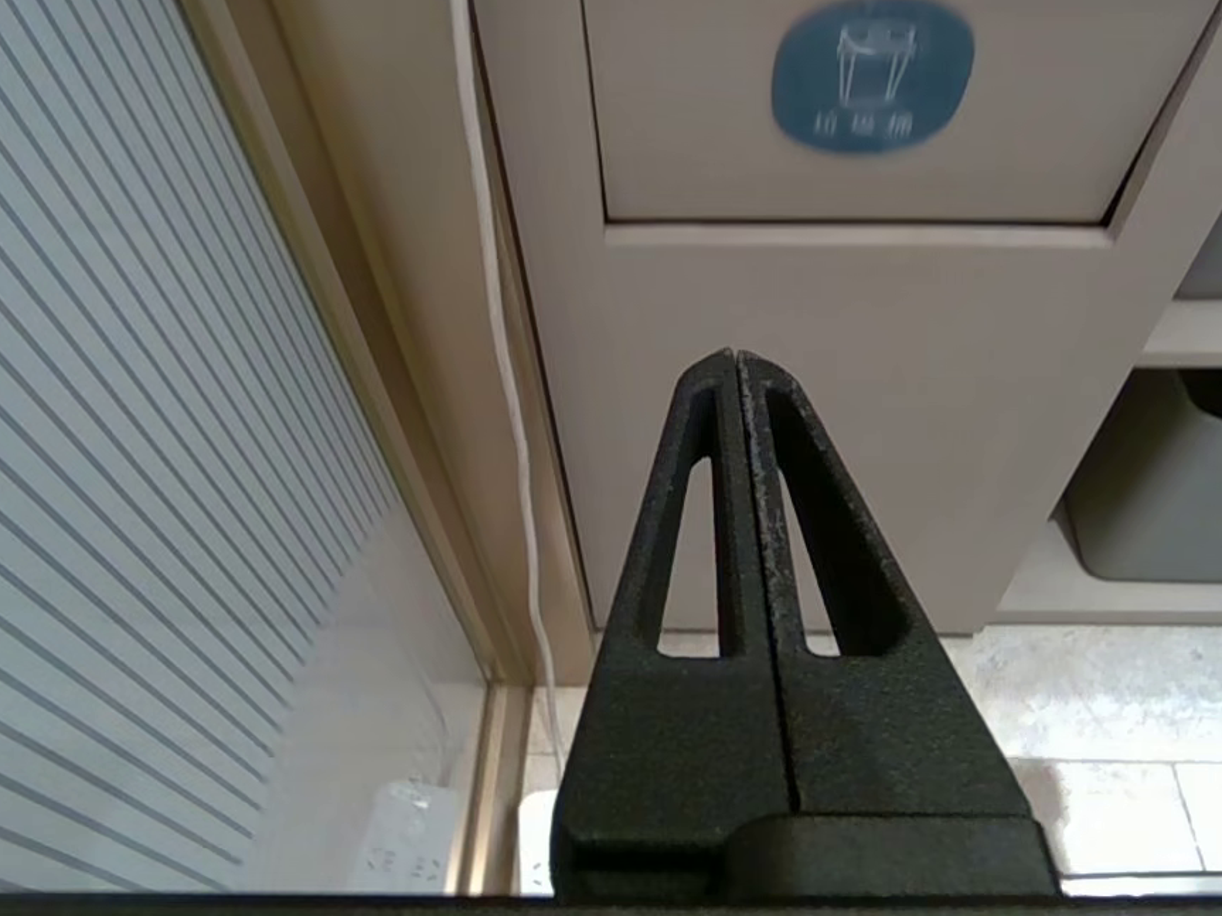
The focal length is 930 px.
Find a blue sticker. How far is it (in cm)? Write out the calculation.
Pixel: (872, 57)
Opposite edges: (773, 73), (970, 73)
Apparent size = 970 - 773 = 197 px
Actual size ≈ 10.0 cm
Distance = focal length · actual size / apparent size = 930 · 10.0 / 197 = 47.2 cm
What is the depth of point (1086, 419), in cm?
68.0
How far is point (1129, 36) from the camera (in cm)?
44.7
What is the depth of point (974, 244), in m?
0.551
